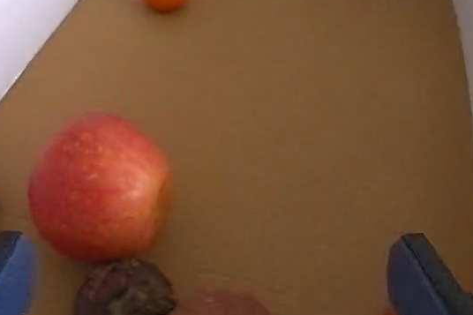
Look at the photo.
Prompt: Would the gripper, opening to 93 mm, be too small for the red apple? Yes or no?
Response: No.

Prompt: Ignoring horizontal offset, is the red apple down or up from the dark fruit at x=119, y=303 in the frame?
Response: Up.

Prompt: To be centred horizontally in the shot, must the dark fruit at x=119, y=303 move to the right or to the left?
Response: Right.

Prompt: Which way, right or left, should the red apple be shifted to be centred horizontally in the image?
Response: Right.

